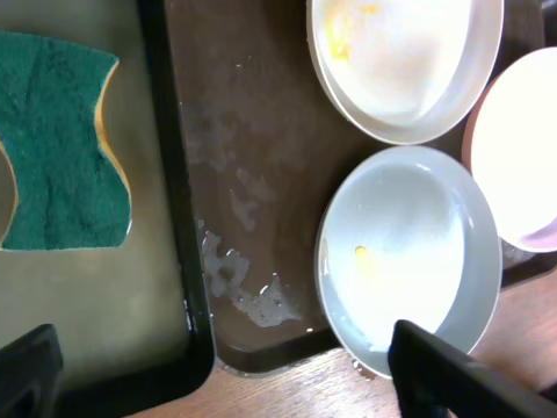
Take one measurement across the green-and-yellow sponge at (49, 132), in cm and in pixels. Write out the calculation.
Physical size ≈ 11.3 cm
Edge pixels: (41, 37), (60, 248)
Size in pixels = √((60 - 41)² + (248 - 37)²) = 212 px
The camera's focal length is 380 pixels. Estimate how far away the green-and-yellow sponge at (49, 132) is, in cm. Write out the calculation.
Depth = focal length · physical size / size in pixels = 380 · 11.3 / 212 = 20.3 cm
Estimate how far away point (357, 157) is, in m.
0.305
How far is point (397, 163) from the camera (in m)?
0.308
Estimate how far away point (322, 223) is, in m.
0.285
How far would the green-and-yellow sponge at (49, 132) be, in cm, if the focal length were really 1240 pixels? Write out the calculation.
Depth = focal length · physical size / size in pixels = 1240 · 11.3 / 212 = 66.1 cm
